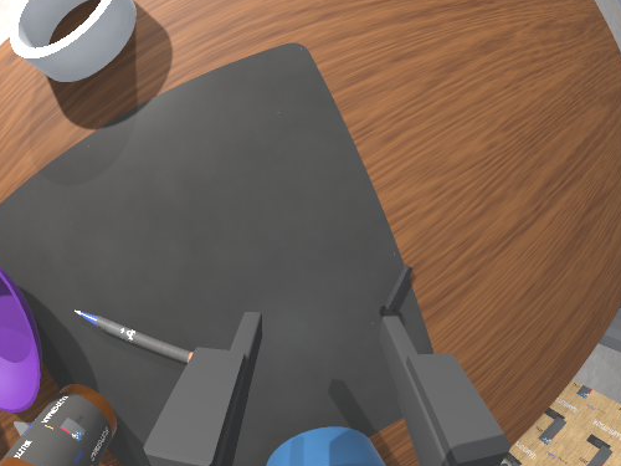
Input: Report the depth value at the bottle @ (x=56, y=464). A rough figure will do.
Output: 103 millimetres
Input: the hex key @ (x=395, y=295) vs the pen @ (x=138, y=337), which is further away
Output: the hex key
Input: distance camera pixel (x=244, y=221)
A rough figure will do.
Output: 207 millimetres
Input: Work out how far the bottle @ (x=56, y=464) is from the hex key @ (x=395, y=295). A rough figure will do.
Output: 264 millimetres
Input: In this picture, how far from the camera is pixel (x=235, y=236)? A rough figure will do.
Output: 206 millimetres
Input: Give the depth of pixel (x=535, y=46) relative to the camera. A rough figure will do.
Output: 260 millimetres
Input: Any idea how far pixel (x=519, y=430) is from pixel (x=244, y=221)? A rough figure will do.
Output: 438 millimetres
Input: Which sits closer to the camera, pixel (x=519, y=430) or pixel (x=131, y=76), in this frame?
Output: pixel (x=131, y=76)
